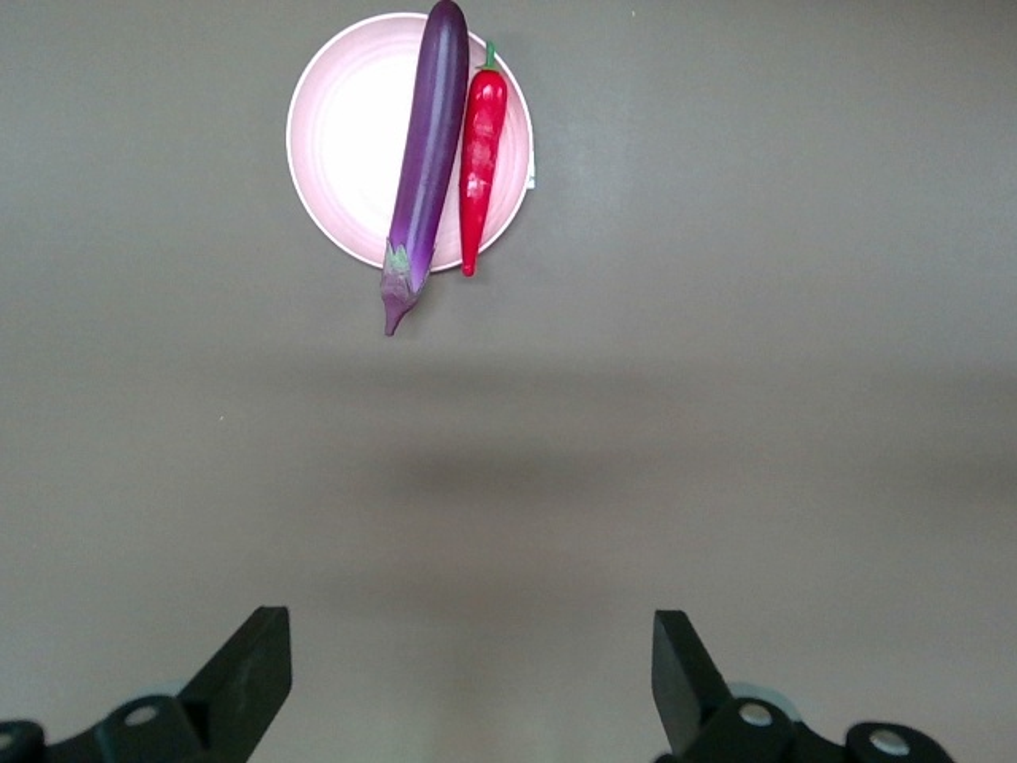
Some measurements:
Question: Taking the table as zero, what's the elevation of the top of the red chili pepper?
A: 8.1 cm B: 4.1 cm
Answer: B

